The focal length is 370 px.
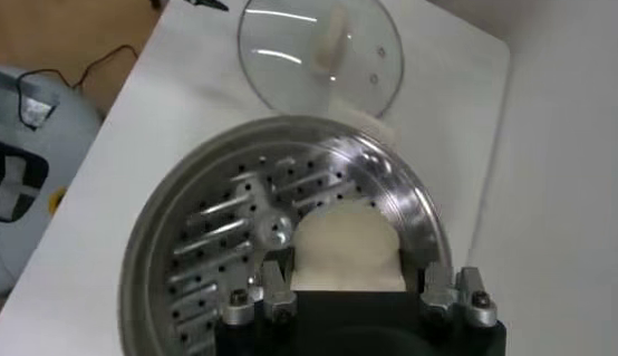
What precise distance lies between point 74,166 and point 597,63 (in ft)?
3.65

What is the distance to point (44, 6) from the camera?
1.20 m

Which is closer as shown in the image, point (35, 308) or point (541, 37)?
point (35, 308)

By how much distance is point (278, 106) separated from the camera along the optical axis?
22.27 inches

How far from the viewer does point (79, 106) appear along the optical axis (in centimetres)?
102.0

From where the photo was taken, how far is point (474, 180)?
616 millimetres

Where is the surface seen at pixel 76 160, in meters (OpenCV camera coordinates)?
(-0.592, -0.046, 0.961)

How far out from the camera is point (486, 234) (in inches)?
22.89

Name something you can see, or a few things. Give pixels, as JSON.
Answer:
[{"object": "steamed baozi", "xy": [346, 250]}]

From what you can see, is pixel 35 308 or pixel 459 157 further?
pixel 459 157

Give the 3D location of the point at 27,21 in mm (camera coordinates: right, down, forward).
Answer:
(-882, -491, 1181)

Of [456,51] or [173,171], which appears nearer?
[173,171]

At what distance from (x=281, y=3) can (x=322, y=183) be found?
0.35m

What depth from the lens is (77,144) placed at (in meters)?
0.97

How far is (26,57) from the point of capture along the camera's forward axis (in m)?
1.17

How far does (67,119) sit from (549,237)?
1.11 meters

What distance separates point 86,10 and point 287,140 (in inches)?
47.58

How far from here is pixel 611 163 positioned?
409 mm
